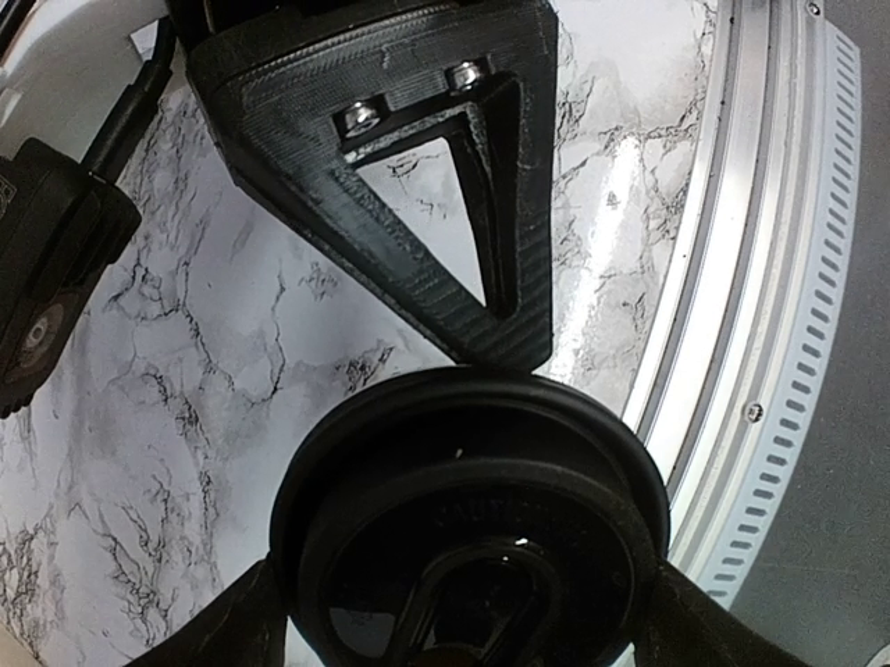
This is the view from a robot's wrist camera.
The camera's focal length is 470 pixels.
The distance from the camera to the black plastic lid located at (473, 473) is 2.8 inches.
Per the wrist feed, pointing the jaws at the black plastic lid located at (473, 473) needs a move up.
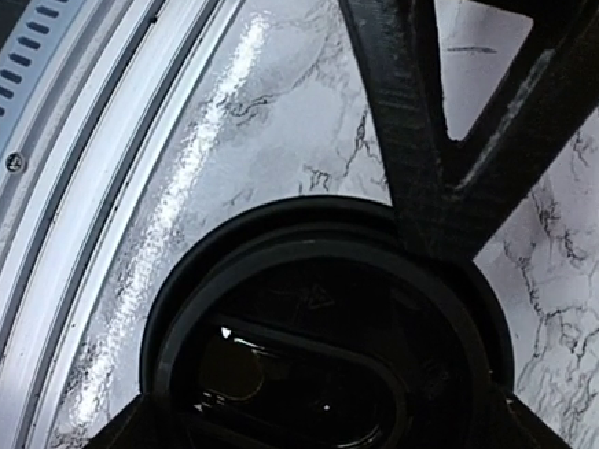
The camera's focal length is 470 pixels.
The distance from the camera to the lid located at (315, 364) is 3.6 inches.
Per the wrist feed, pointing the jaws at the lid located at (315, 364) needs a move up.
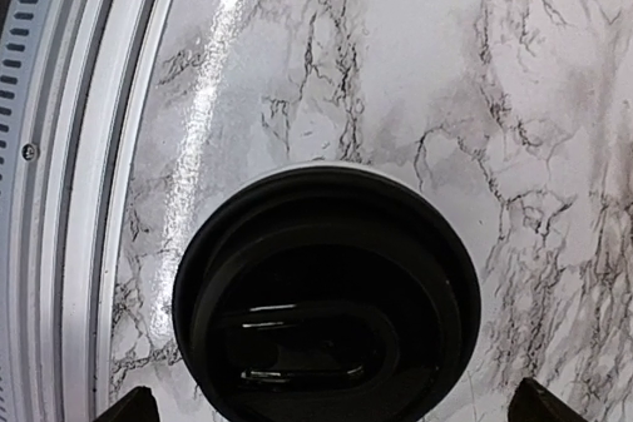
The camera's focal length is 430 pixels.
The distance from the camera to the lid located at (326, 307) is 4.0 inches.
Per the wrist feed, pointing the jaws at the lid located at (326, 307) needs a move up.
